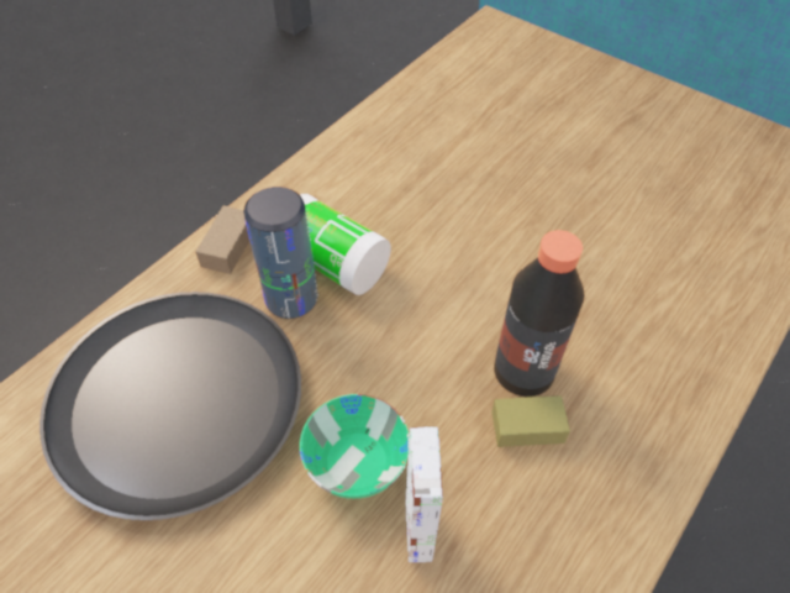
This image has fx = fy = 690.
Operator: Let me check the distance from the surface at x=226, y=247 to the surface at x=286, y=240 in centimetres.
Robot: 13.8
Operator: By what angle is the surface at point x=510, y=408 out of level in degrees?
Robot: 0
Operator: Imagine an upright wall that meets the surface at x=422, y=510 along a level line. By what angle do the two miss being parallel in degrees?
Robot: 0
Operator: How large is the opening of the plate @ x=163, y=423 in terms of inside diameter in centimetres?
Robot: 21.9
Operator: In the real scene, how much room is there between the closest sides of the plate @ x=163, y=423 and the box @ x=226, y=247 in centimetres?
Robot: 3.8
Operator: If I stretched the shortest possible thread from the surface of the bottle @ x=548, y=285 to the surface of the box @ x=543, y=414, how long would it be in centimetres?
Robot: 1.3
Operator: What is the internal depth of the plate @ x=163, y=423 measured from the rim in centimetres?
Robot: 1.3
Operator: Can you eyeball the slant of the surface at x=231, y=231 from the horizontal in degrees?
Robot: 1
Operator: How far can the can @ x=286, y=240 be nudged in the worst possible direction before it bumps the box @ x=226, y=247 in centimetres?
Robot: 4.6
